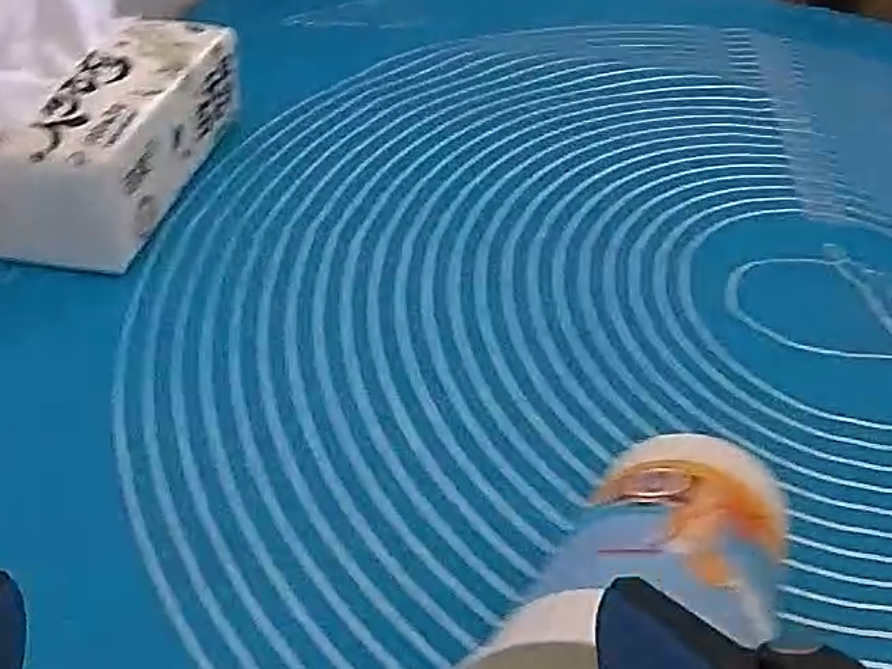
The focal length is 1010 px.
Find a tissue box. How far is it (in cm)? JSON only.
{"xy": [71, 186], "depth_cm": 35.8}
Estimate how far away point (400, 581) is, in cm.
27.0
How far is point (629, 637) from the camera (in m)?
0.129
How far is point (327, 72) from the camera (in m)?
0.515
